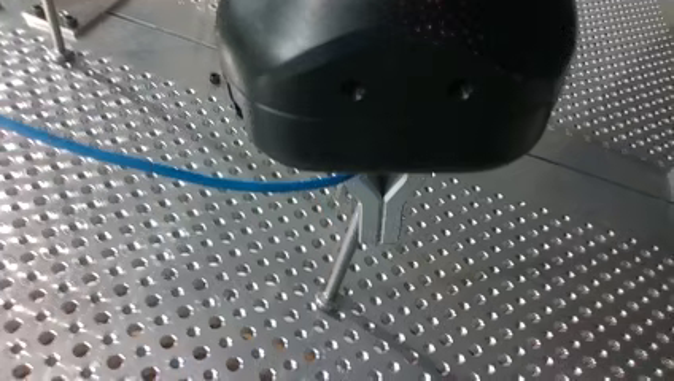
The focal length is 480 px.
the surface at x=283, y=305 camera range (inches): 12.1
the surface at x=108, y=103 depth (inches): 15.3
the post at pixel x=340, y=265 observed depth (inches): 11.0
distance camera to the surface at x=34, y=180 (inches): 12.9
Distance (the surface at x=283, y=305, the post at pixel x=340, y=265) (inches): 2.1
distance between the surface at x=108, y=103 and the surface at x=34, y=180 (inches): 3.6
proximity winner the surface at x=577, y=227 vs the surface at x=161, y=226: surface at x=161, y=226
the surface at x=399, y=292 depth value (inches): 13.0
